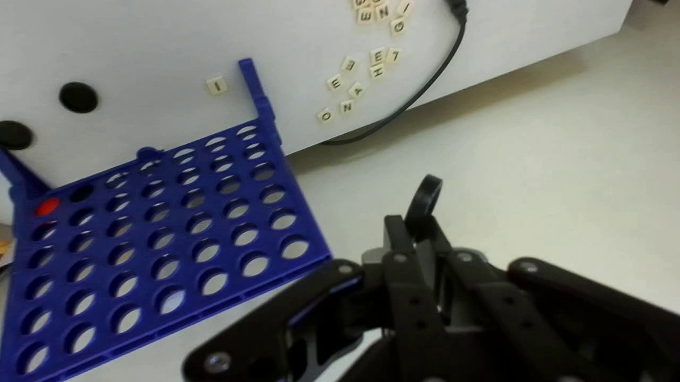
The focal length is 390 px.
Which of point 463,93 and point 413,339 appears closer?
point 413,339

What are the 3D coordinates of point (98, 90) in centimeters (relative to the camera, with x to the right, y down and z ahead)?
(-24.6, -10.4, 39.4)

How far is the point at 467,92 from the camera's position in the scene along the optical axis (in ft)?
2.193

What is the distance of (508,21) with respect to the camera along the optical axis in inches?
21.02

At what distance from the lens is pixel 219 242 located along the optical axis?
32.9cm

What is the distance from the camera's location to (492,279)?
11.2 cm

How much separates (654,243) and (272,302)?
0.547 metres

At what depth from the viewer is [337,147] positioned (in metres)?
0.627

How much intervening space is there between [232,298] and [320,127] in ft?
1.003

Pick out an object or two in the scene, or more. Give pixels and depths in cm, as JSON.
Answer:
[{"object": "grid", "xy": [180, 231], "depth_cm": 34.0}, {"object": "red disc", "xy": [47, 207], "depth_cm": 38.0}, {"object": "black token", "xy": [424, 198], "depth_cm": 16.6}, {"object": "black disc", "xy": [82, 193], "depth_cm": 39.2}]

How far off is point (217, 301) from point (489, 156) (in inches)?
17.75

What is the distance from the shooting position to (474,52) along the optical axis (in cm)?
55.2

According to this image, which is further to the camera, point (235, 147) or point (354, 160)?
point (354, 160)

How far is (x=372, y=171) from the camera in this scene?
1.946 ft

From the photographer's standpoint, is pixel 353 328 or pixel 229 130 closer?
pixel 353 328

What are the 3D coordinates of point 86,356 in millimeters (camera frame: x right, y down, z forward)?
(-182, 116, 277)

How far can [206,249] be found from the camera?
33.8cm

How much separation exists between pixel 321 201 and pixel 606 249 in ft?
1.218
